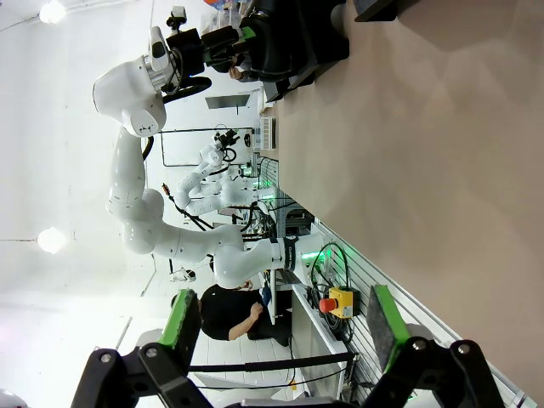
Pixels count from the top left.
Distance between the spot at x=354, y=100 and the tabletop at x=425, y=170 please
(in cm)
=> The actual distance between the spot at x=354, y=100 and the tabletop at x=425, y=170 is close to 22.2 centimetres.
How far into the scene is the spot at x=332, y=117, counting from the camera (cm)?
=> In this image, the depth of the spot at x=332, y=117 is roughly 59.5 centimetres.
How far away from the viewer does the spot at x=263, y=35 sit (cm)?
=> The range from the camera to the spot at x=263, y=35 is 50.1 centimetres.
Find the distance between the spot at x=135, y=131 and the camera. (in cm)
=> The spot at x=135, y=131 sits 55.6 centimetres from the camera.
